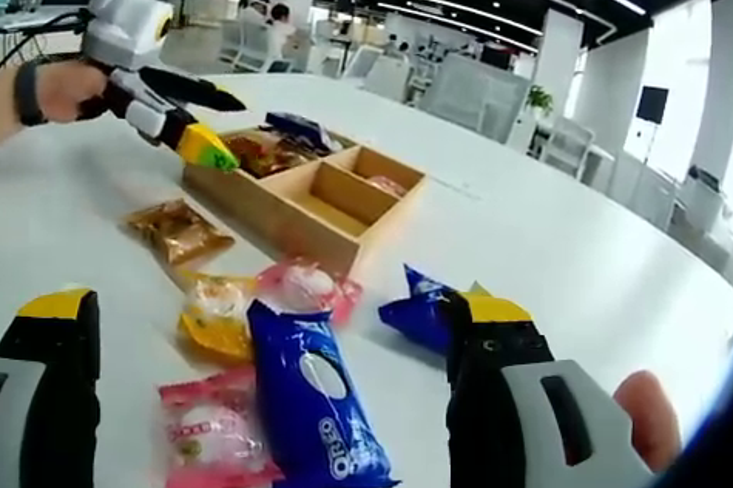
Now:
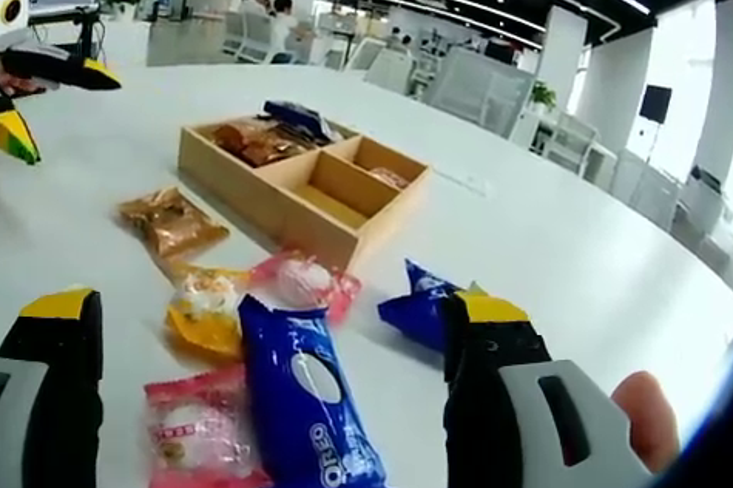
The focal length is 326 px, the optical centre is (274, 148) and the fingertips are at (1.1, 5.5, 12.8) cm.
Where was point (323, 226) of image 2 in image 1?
[325, 234]
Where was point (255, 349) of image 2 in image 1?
[264, 351]
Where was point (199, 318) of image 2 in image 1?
[210, 323]
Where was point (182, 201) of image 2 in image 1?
[188, 211]
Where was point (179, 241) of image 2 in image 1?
[188, 250]
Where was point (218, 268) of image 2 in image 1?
[225, 275]
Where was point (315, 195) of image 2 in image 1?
[317, 204]
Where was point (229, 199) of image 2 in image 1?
[233, 210]
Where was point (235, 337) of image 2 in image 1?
[245, 340]
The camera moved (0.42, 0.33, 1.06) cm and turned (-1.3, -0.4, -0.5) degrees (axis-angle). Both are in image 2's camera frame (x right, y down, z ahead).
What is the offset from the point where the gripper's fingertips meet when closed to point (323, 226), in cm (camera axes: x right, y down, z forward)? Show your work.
Same point in image 1: (325, 234)
Lens distortion: small
Without the rotation = (325, 234) rotated by (1.3, 0.4, 0.5) degrees = (326, 227)
Shift in x = 326 - 323 = 3 px, too small to triangulate
Depth by eye ~ 22.3 cm
Right of the camera = (x - centre x) * depth / focal length = (323 - 274) * 22.3 / 326 = 3.4 cm
Down from the camera = (y - centre y) * depth / focal length = (226 - 148) * 22.3 / 326 = 5.3 cm
From the fingertips = (right, down, depth) - fingertips = (3.4, 5.3, 22.3) - (1.1, 5.5, 12.8) = (2.3, -0.2, 9.5) cm
Is that point where the fingertips would close? no
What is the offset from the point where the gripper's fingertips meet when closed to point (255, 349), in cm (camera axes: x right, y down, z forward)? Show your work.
Same point in image 1: (264, 351)
Lens distortion: too large to triangulate
Depth by eye ~ 13.4 cm
Right of the camera ~ -0.9 cm
Down from the camera ~ 9.6 cm
From the fingertips = (right, down, depth) - fingertips = (-0.9, 9.6, 13.4) - (1.1, 5.5, 12.8) = (-2.0, 4.1, 0.6) cm
Is that point where the fingertips would close? no
